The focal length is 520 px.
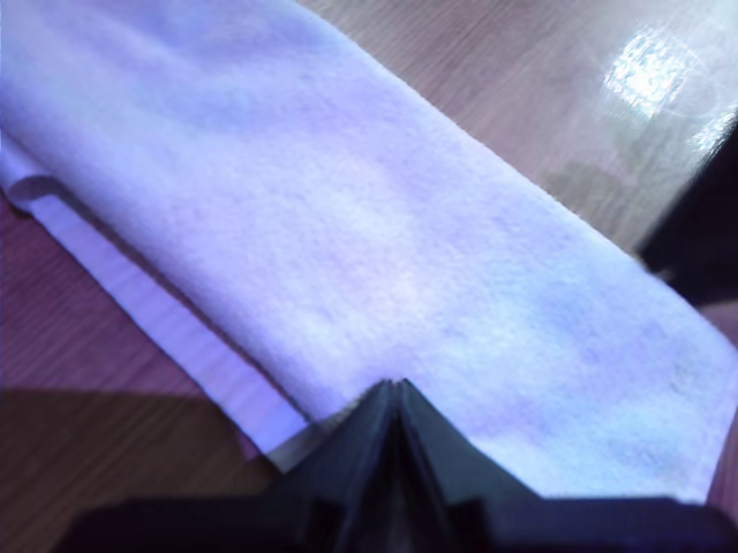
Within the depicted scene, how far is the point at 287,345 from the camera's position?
0.417ft

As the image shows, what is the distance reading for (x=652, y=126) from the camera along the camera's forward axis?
0.892 ft

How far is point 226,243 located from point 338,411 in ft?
0.170

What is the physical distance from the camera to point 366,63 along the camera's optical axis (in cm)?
18.0

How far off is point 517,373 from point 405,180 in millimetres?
68

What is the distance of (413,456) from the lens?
0.099 m

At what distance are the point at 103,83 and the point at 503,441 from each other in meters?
0.149

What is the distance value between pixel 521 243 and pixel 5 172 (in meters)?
0.145

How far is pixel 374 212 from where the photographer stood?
6.06 inches

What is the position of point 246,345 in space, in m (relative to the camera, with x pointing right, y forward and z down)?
(-0.032, 0.129, 0.015)

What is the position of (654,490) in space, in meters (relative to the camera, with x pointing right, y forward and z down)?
(0.071, 0.134, 0.053)

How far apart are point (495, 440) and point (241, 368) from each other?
67 mm

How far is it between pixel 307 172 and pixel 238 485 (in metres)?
0.087

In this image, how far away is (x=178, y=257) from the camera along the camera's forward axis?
0.433 feet

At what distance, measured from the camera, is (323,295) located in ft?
0.445

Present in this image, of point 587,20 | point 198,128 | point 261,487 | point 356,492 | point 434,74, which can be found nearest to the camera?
point 356,492

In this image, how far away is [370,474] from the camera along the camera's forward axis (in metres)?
0.092

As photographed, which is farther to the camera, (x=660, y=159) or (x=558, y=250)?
(x=660, y=159)

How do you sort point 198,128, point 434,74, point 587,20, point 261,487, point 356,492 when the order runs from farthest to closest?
point 587,20
point 434,74
point 198,128
point 261,487
point 356,492

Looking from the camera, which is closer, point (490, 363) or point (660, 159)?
point (490, 363)

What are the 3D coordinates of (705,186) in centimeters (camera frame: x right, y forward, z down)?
(9.8, 15.7, -2.9)

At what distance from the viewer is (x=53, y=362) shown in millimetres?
126

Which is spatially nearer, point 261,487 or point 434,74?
point 261,487
